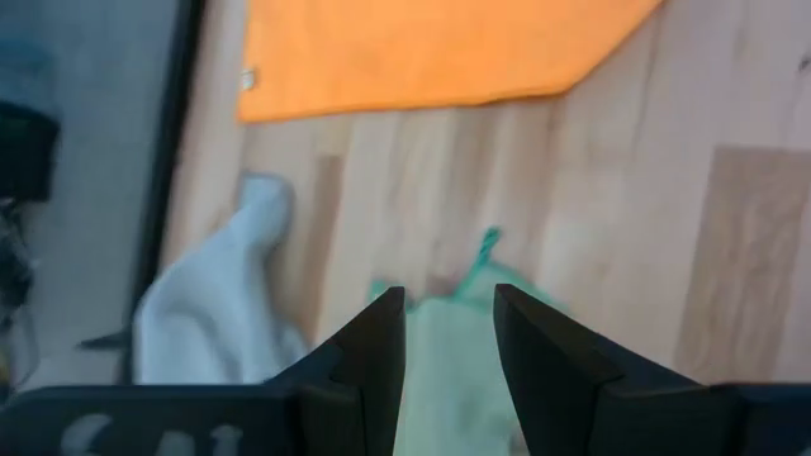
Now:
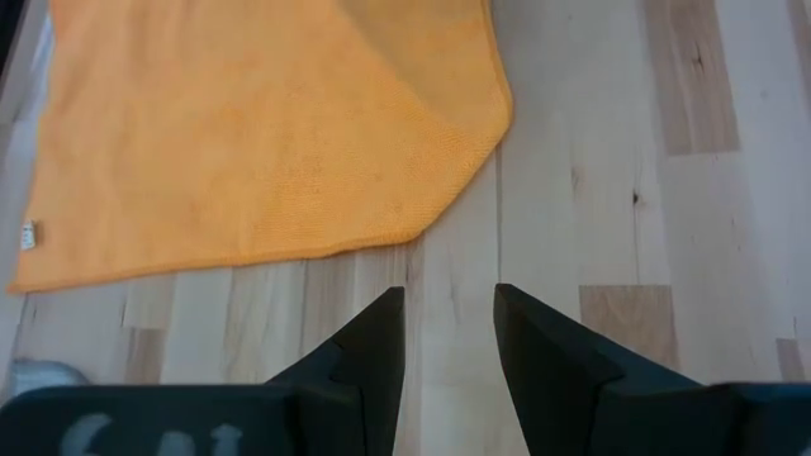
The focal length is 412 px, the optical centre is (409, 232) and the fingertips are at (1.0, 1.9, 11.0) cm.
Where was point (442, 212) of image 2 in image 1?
[595, 66]
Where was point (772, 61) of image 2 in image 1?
out of view
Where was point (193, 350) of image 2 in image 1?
[365, 176]
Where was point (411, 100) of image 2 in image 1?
out of view
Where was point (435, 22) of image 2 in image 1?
out of view
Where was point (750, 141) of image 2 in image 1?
out of view
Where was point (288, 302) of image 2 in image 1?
[443, 142]
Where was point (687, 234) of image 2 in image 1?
out of view
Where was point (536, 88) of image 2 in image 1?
out of view
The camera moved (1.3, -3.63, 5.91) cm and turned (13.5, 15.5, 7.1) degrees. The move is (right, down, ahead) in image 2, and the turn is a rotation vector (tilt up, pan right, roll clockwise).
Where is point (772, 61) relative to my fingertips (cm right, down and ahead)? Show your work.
Same point in image 1: out of view, so can't triangulate
Estimated depth ≈ 23.2 cm
Right of the camera ≈ 20.7 cm
Down from the camera ≈ -9.8 cm
Offset = (right, down, depth) - fingertips = (20.7, -9.8, 23.2) - (1.0, 1.9, 11.0) = (19.7, -11.7, 12.2) cm
Between the fingers? no
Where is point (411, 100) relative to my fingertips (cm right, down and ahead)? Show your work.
Same point in image 1: out of view, so can't triangulate
Estimated depth ≈ 27.7 cm
Right of the camera = (x - centre x) × depth / focal length = (411 - 409) × 27.7 / 412 = 0.1 cm
Down from the camera = (y - centre y) × depth / focal length = (100 - 232) × 27.7 / 412 = -8.9 cm
Offset = (right, down, depth) - fingertips = (0.1, -8.9, 27.7) - (1.0, 1.9, 11.0) = (-0.9, -10.8, 16.7) cm
Between the fingers? no
